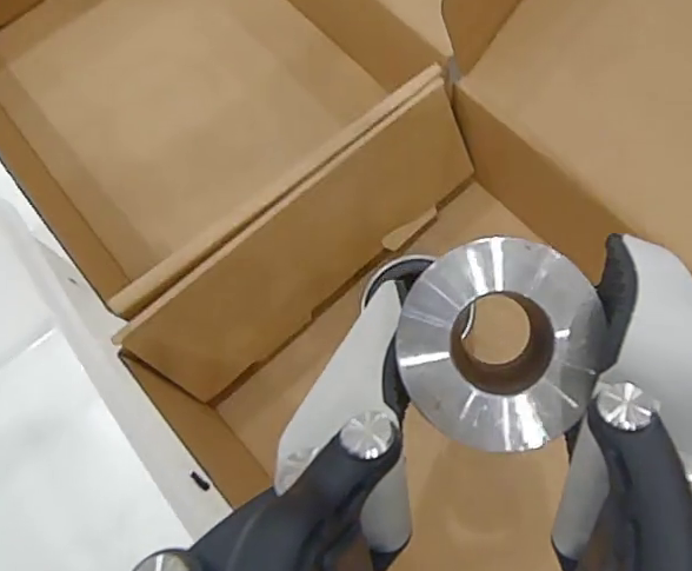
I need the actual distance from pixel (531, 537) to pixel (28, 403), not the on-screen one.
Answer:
0.29 metres
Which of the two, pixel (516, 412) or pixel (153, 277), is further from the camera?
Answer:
pixel (153, 277)
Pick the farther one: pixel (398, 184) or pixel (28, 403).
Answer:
pixel (28, 403)
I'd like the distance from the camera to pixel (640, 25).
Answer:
0.23 metres
